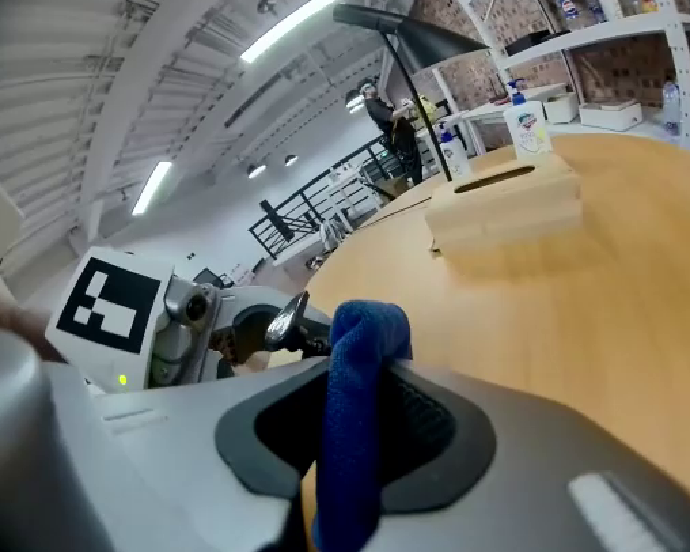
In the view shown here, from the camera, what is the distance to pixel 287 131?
391.2cm

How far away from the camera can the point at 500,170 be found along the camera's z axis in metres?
0.25

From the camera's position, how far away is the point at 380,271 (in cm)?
41.6

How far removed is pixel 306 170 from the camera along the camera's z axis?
423.9cm

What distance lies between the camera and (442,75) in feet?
6.21

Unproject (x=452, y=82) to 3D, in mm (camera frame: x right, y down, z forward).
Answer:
(1377, -2525, 1801)

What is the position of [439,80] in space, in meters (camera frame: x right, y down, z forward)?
(1.255, -2.666, 1.931)

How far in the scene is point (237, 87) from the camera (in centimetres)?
208.5

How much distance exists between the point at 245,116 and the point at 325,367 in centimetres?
426.5

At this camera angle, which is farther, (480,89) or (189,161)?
(189,161)

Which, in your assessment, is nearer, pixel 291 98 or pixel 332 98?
pixel 291 98

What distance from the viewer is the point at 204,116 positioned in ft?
7.53

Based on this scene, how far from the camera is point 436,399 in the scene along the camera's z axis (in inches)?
2.51

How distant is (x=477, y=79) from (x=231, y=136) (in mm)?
4234

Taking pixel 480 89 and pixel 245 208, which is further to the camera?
pixel 245 208

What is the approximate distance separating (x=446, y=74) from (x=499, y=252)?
10.601 ft

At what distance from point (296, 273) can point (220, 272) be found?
207.7 cm

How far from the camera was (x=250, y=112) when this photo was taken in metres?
2.80

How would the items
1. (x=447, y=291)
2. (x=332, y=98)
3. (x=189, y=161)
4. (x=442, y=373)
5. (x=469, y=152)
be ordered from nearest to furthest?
(x=442, y=373)
(x=447, y=291)
(x=469, y=152)
(x=189, y=161)
(x=332, y=98)

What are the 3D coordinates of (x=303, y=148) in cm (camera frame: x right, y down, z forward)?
(-96.8, -280.9, 407.3)

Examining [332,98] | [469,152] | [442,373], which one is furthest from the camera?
[332,98]

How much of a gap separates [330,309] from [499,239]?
0.34 m

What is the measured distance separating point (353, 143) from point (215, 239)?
11.842 feet
